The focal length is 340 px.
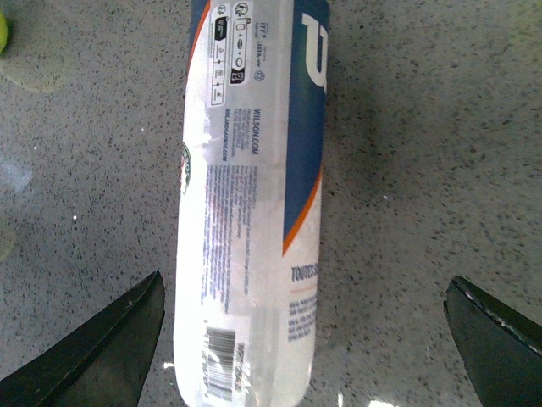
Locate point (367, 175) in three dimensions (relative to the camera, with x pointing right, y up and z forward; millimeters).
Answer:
(57, 19, 197)

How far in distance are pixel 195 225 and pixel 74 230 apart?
0.557ft

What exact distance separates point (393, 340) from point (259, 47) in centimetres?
16.7

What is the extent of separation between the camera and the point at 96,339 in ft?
0.226

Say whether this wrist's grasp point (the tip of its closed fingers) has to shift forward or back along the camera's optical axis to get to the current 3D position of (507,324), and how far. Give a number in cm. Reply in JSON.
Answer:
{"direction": "back", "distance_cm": 2.4}

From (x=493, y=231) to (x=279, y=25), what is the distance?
148mm

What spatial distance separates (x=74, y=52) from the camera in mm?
281

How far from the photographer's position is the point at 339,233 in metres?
0.201

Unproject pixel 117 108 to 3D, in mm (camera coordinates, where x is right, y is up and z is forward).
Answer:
(-121, 77, 263)

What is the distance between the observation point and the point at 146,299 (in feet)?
0.280

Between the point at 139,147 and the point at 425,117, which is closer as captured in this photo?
the point at 425,117

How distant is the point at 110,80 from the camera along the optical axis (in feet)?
0.875

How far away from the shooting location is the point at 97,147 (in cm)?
26.7

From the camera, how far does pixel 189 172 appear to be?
0.159 meters

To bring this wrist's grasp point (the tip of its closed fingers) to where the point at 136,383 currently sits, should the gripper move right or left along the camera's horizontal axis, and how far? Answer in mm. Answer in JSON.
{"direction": "left", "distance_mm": 42}

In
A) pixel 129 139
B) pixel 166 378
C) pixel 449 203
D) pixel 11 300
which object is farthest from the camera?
pixel 11 300

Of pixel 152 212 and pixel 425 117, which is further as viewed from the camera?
pixel 152 212

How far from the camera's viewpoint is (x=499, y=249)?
6.83 inches

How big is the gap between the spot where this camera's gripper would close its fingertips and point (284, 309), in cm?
5.5

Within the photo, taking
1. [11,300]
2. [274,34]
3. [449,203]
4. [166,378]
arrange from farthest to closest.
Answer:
1. [11,300]
2. [166,378]
3. [449,203]
4. [274,34]

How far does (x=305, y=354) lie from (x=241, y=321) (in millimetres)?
36

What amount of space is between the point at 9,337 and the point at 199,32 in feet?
1.002

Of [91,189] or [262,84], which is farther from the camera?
[91,189]

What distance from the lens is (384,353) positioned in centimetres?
18.9

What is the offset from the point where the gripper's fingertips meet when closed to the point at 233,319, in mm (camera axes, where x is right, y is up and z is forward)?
(-25, -26, 47)

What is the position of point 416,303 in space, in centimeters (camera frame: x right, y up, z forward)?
(8.0, -5.3, 18.5)

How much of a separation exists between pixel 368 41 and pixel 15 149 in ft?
1.007
